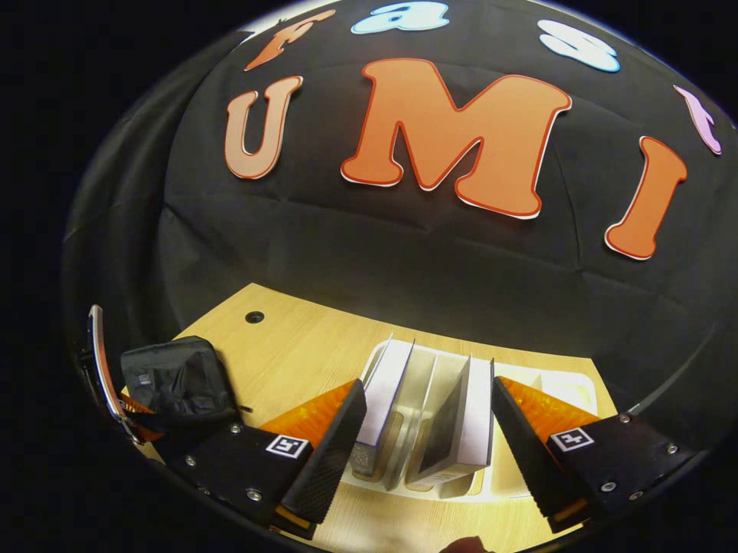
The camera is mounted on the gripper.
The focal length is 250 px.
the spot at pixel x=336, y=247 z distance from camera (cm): 53.8
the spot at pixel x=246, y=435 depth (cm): 7.4
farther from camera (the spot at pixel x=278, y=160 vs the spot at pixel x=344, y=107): spot at pixel x=278, y=160
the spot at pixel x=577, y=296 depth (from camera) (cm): 36.9
